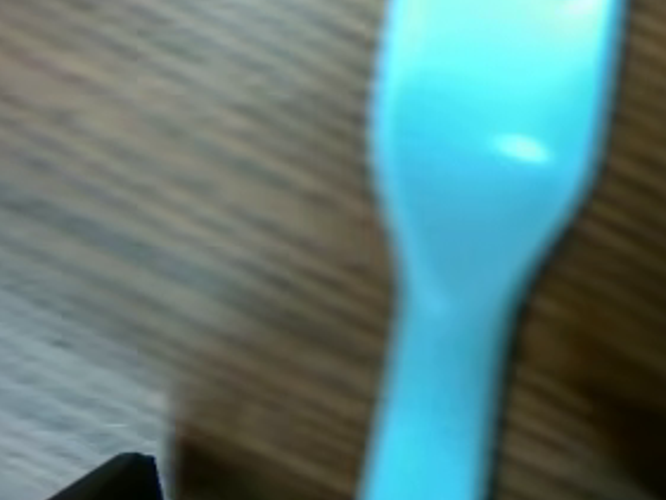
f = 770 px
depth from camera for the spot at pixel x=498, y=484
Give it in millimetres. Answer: 100 mm
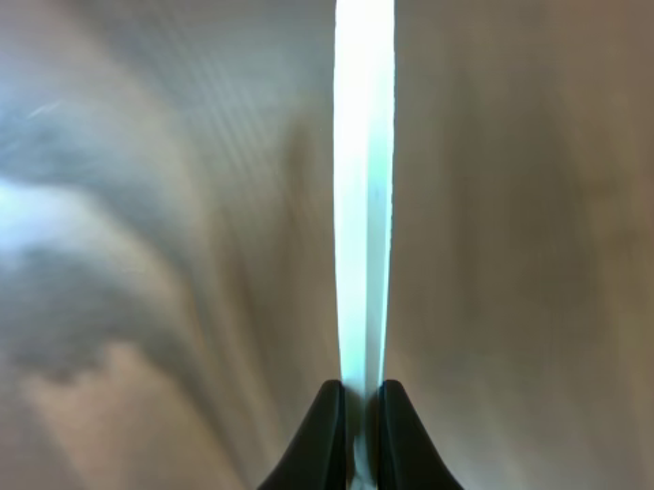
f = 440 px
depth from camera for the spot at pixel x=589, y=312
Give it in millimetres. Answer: 230 mm
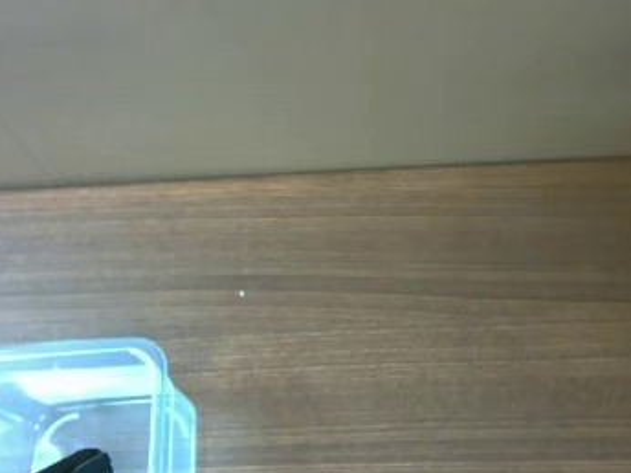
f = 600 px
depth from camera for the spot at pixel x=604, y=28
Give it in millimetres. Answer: 369 mm
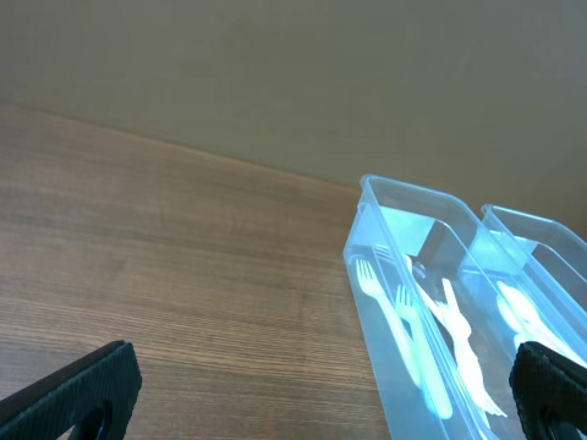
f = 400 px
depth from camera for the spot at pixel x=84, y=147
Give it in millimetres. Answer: 522 mm
